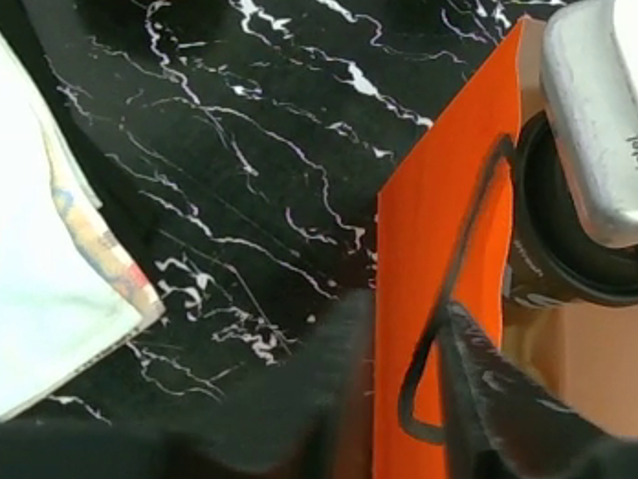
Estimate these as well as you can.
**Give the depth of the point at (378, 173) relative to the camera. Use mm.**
Approximately 496 mm.

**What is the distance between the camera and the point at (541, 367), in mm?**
446 mm, roughly.

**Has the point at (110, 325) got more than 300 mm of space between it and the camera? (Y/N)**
Y

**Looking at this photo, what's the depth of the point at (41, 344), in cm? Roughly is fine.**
Its depth is about 44 cm.

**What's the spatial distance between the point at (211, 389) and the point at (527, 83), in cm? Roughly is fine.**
30 cm

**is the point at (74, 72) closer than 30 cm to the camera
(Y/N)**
N

